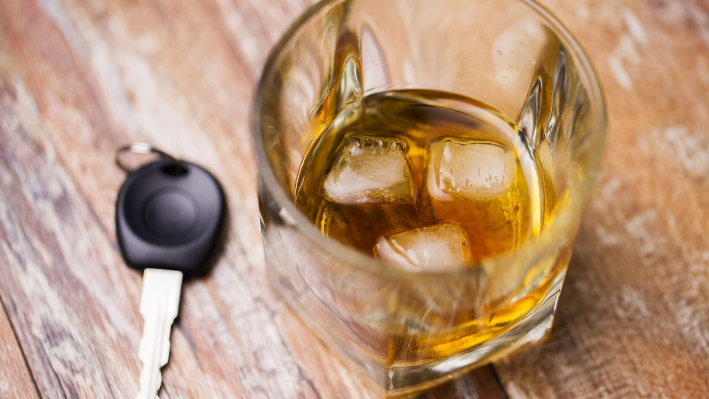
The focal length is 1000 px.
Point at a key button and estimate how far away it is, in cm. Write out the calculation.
Position in the image: (170, 212)
Edge pixels: (142, 218), (197, 207)
Apparent size = √((197 - 142)² + (218 - 207)²) = 56 px
Actual size ≈ 1.7 cm
Distance = focal length · actual size / apparent size = 1000 · 1.7 / 56 = 30.4 cm
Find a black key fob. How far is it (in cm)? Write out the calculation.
Position in the image: (169, 217)
Edge pixels: (158, 268), (182, 161)
Apparent size = √((182 - 158)² + (268 - 161)²) = 110 px
Actual size ≈ 3.2 cm
Distance = focal length · actual size / apparent size = 1000 · 3.2 / 110 = 29.1 cm
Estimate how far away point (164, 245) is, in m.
0.293
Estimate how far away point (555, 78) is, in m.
0.267
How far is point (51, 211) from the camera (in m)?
0.302
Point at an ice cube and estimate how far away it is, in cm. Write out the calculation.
Position in the image: (426, 248)
Edge pixels: (374, 251), (469, 245)
Apparent size = √((469 - 374)² + (251 - 245)²) = 95 px
Actual size ≈ 2.5 cm
Distance = focal length · actual size / apparent size = 1000 · 2.5 / 95 = 26.3 cm
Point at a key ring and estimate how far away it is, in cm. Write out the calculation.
Position in the image: (143, 151)
Edge pixels: (115, 153), (179, 160)
Apparent size = √((179 - 115)² + (160 - 153)²) = 64 px
Actual size ≈ 1.9 cm
Distance = focal length · actual size / apparent size = 1000 · 1.9 / 64 = 29.7 cm
